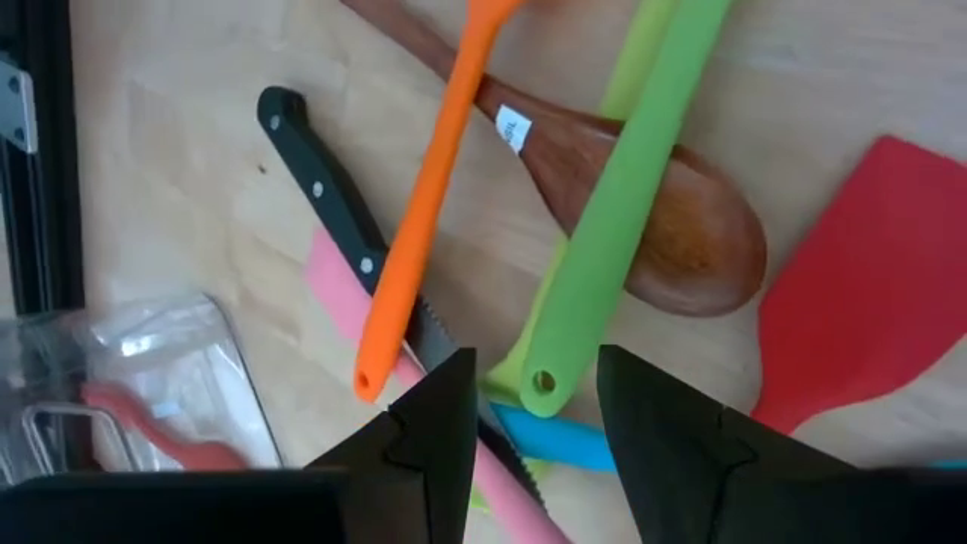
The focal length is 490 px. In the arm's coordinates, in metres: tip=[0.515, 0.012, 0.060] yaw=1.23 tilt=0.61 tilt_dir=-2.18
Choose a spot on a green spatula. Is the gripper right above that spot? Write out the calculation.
Green spatula: at (571, 322)
Where the gripper would land: (569, 338)
Error right in the picture ≈ 0.000 m
Error up in the picture ≈ 0.004 m
Picture right, in the arm's axes = (cos(yaw), sin(yaw)) = (cos(1.23), sin(1.23)) = (0.334, 0.942)
Picture up, in the arm's axes = (-sin(yaw), cos(yaw)) = (-0.942, 0.334)
Move = error right * picture right + error up * picture up = 0.000 * (0.334, 0.942) + 0.004 * (-0.942, 0.334) = (-0.004, 0.001) m
Target = tip + move = (0.515, 0.012) + (-0.004, 0.001) = (0.511, 0.013) m
Length of the move = sqrt((-0.004)^2 + 0.001^2) = 0.004 m
Lined up (within 0.02 m)? 0.004 < 0.02, so yes
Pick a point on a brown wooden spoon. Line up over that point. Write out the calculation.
Brown wooden spoon: at (697, 272)
Where the gripper would land: (569, 338)
Error right in the picture ≈ 0.026 m
Error up in the picture ≈ 0.017 m
Picture right, in the arm's axes = (cos(yaw), sin(yaw)) = (cos(1.23), sin(1.23)) = (0.334, 0.942)
Picture up, in the arm's axes = (-sin(yaw), cos(yaw)) = (-0.942, 0.334)
Move = error right * picture right + error up * picture up = 0.026 * (0.334, 0.942) + 0.017 * (-0.942, 0.334) = (-0.007, 0.030) m
Target = tip + move = (0.515, 0.012) + (-0.007, 0.030) = (0.508, 0.042) m
Length of the move = sqrt((-0.007)^2 + 0.030^2) = 0.031 m
Lined up before the move (within 0.02 m)? 0.031 >= 0.02, so no
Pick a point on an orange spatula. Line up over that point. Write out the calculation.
Orange spatula: at (401, 278)
Where the gripper would land: (569, 338)
Error right in the picture ≈ -0.065 m
Error up in the picture ≈ 0.008 m
Picture right, in the arm's axes = (cos(yaw), sin(yaw)) = (cos(1.23), sin(1.23)) = (0.334, 0.942)
Picture up, in the arm's axes = (-sin(yaw), cos(yaw)) = (-0.942, 0.334)
Move = error right * picture right + error up * picture up = -0.065 * (0.334, 0.942) + 0.008 * (-0.942, 0.334) = (-0.029, -0.059) m
Target = tip + move = (0.515, 0.012) + (-0.029, -0.059) = (0.486, -0.047) m
Length of the move = sqrt((-0.029)^2 + (-0.059)^2) = 0.066 m
Lined up before the move (within 0.02 m)? 0.066 >= 0.02, so no
